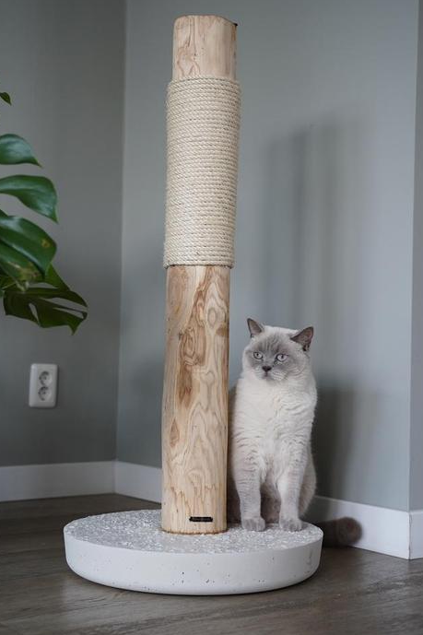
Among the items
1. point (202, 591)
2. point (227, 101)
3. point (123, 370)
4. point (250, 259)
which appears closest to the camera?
point (202, 591)

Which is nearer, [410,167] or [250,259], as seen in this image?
[410,167]

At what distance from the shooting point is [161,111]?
2719 mm

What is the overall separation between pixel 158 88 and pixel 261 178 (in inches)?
24.0

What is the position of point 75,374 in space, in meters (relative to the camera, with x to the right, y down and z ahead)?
(-0.45, 0.19, 2.71)

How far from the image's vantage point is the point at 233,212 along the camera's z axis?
1.82 m

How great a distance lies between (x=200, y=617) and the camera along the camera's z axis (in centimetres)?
140

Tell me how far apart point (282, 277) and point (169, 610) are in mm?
1073

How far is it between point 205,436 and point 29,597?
476 mm

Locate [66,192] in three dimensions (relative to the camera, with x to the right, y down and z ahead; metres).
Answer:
(-0.48, -0.41, 2.71)

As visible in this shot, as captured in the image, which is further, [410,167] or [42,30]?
[42,30]

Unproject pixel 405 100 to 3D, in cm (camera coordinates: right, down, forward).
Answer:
(46, -52, 196)

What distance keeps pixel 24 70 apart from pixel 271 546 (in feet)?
5.76

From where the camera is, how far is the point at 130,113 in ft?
9.41

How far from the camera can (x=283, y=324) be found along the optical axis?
7.42 ft

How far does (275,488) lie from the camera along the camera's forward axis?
1.85 m

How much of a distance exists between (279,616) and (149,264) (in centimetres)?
153

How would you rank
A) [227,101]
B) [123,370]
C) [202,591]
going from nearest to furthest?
[202,591] < [227,101] < [123,370]

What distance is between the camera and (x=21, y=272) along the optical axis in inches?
52.7

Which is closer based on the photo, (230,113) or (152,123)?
(230,113)

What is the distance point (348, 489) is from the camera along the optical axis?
205 cm

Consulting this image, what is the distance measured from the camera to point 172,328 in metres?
1.78

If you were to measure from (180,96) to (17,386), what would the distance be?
118 cm
